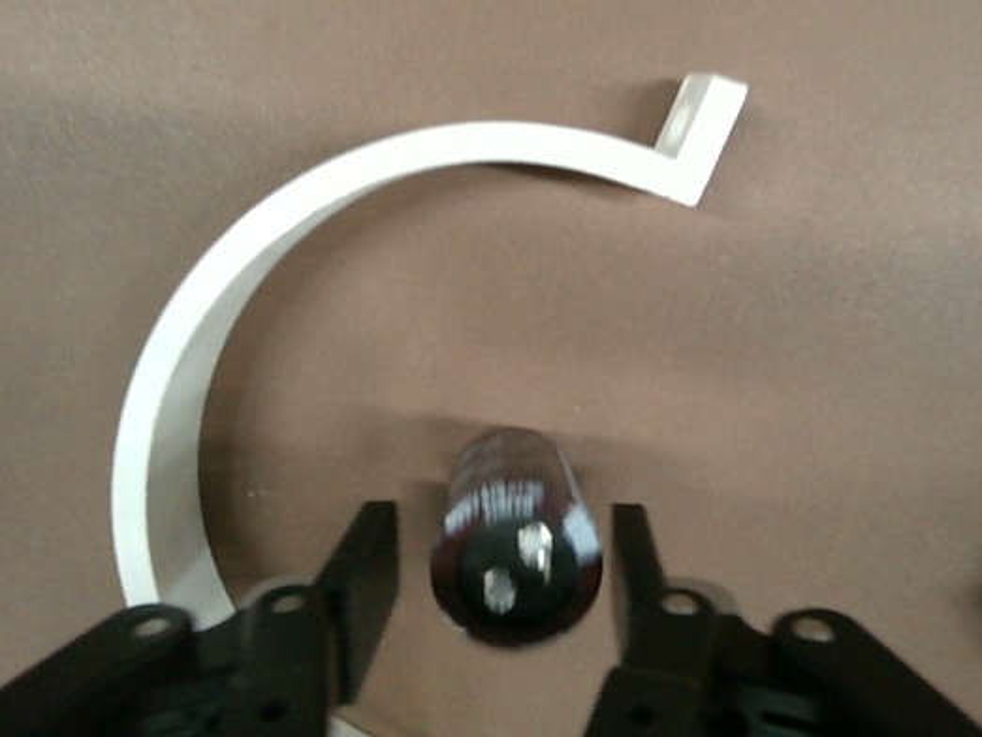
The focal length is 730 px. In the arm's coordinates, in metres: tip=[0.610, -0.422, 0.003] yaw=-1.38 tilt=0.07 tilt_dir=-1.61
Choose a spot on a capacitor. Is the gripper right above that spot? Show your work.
Capacitor: pixel (514, 534)
Spot straight below the gripper: (501, 569)
Error right in the image ≈ 0.003 m
Error up in the image ≈ 0.025 m
Image right, in the arm's axes = (cos(yaw), sin(yaw)) = (cos(-1.38), sin(-1.38)) = (0.190, -0.982)
Image up, in the arm's axes = (-sin(yaw), cos(yaw)) = (0.982, 0.190)
Move = error right * image right + error up * image up = 0.003 * (0.190, -0.982) + 0.025 * (0.982, 0.190) = (0.025, 0.002) m
Target = tip + move = (0.610, -0.422) + (0.025, 0.002) = (0.635, -0.420) m
Distance to move = sqrt(0.025^2 + 0.002^2) = 0.025 m
Lined up (within 0.02 m)? 0.025 >= 0.02, so no
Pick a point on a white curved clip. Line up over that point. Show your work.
White curved clip: pixel (290, 215)
Spot straight below the gripper: (501, 569)
Error right in the image ≈ -0.036 m
Error up in the image ≈ 0.080 m
Image right, in the arm's axes = (cos(yaw), sin(yaw)) = (cos(-1.38), sin(-1.38)) = (0.190, -0.982)
Image up, in the arm's axes = (-sin(yaw), cos(yaw)) = (0.982, 0.190)
Move = error right * image right + error up * image up = -0.036 * (0.190, -0.982) + 0.080 * (0.982, 0.190) = (0.072, 0.051) m
Target = tip + move = (0.610, -0.422) + (0.072, 0.051) = (0.682, -0.371) m
Distance to move = sqrt(0.072^2 + 0.051^2) = 0.088 m
Lined up already (within 0.02 m)? 0.088 >= 0.02, so no
